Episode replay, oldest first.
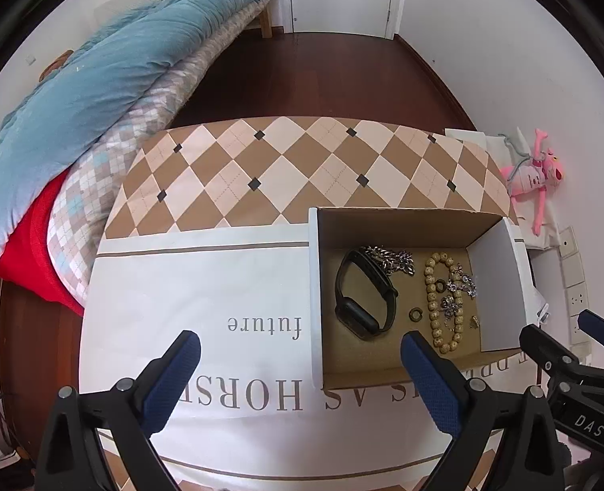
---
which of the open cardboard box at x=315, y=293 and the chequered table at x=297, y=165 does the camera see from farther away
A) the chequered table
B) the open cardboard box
A
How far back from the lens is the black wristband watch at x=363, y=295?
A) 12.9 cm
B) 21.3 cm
B
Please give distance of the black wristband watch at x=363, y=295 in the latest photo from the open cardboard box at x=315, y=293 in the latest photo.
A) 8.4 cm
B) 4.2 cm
A
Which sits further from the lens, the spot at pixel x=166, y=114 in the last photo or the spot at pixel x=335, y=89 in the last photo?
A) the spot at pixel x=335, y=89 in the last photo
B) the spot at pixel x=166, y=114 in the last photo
A
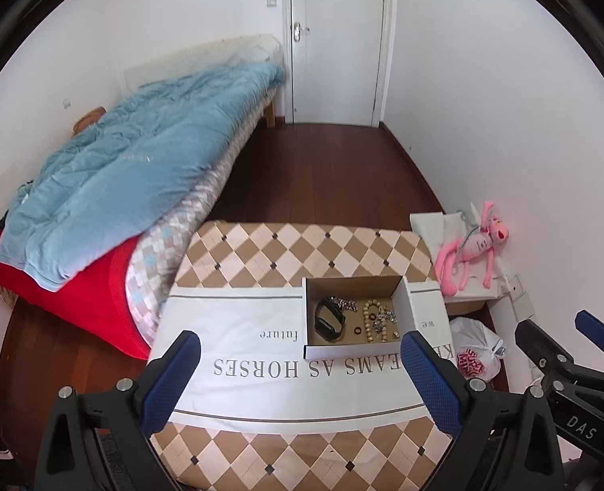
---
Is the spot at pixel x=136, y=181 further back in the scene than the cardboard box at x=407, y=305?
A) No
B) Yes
B
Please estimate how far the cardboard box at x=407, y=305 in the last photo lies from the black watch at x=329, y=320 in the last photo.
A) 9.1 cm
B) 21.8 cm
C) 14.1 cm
C
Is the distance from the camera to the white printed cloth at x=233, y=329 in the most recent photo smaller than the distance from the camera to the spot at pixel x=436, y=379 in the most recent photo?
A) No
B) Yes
A
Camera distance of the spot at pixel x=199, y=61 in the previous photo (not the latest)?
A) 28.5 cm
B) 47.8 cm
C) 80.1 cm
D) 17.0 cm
B
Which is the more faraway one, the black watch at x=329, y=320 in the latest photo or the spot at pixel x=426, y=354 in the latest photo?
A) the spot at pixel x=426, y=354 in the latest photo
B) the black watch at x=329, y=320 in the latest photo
B
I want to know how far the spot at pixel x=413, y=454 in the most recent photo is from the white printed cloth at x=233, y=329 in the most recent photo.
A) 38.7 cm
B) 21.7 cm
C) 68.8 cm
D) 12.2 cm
A
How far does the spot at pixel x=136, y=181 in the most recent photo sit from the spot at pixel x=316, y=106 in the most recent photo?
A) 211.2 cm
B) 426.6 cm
A
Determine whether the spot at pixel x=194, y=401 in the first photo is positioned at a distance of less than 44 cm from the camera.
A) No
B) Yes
B
